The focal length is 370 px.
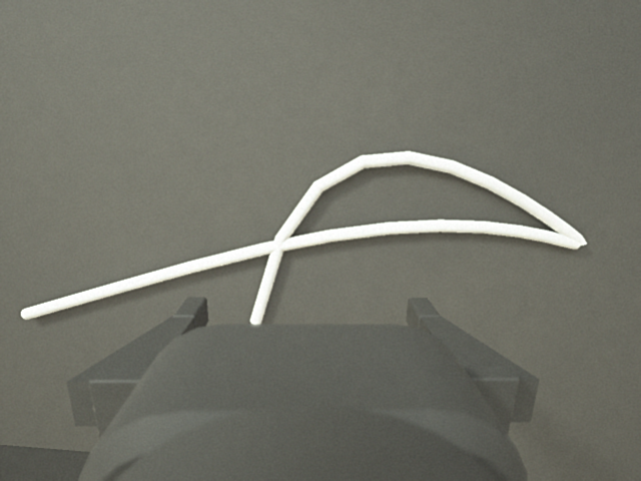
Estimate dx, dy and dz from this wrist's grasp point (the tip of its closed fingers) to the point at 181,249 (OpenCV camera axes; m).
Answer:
(-0.062, -0.025, 0.023)

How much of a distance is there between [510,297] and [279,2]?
0.173 meters

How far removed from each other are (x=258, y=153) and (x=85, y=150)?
79 mm

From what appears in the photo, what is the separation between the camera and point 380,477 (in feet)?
0.133

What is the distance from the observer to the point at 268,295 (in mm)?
182

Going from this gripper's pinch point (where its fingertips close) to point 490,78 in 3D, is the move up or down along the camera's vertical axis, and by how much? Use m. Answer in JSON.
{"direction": "up", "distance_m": 0.100}

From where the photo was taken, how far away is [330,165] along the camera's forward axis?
169mm

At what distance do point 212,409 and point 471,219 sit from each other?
15.2 centimetres

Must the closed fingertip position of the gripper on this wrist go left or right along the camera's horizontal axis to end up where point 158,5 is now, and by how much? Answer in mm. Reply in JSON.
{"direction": "left", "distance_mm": 62}

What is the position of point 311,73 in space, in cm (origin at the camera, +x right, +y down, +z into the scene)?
(-0.4, -7.2, 15.9)

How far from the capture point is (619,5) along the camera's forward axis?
153 millimetres

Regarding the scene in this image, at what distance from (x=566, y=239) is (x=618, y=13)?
0.097 meters

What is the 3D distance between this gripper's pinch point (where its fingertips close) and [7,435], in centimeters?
19.6

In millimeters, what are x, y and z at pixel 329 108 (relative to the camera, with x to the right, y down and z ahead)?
(4, -58, 163)

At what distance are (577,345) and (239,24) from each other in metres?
0.227

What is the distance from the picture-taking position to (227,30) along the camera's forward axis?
0.508 feet

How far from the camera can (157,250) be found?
18.0cm

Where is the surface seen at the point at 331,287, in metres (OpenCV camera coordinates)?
(0.005, 0.023, 0.185)

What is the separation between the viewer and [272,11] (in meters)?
0.153

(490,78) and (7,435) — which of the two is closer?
(490,78)

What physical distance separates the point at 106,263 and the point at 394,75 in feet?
0.530

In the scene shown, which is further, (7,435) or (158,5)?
(7,435)

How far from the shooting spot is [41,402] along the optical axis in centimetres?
20.2

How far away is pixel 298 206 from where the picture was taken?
0.170 m
